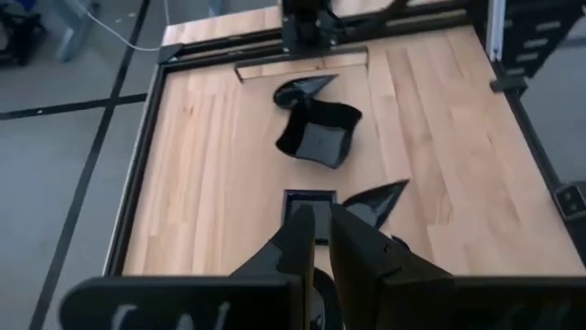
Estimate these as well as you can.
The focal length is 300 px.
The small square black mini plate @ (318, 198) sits 0.24 meters from the gripper's fingertips.
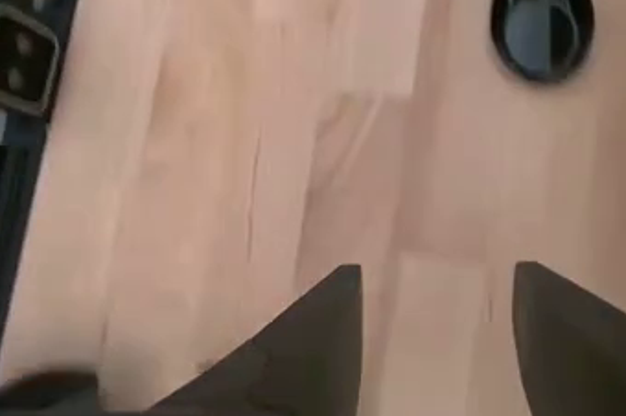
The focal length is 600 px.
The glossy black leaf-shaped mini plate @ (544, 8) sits 0.23 meters from the gripper's fingertips.
